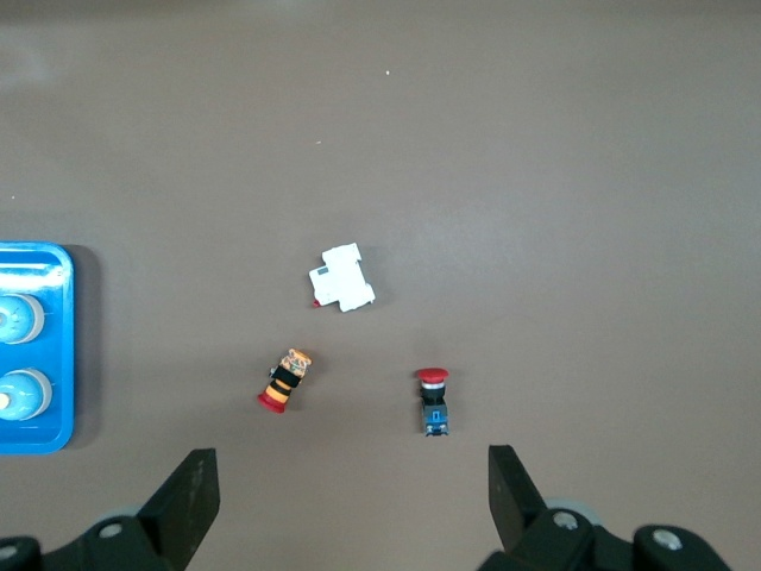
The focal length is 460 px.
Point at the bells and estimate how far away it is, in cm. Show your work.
Location: (14, 319)
Edge pixels: (22, 295), (22, 342)
Span in the image = 342 - 295 = 47 px
Physical span ≈ 5.8 cm
Distance from the camera = focal length · physical span / span in the image = 460 · 5.8 / 47 = 56.8 cm
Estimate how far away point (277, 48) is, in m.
0.594
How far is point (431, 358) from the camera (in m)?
0.595
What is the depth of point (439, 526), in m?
0.596
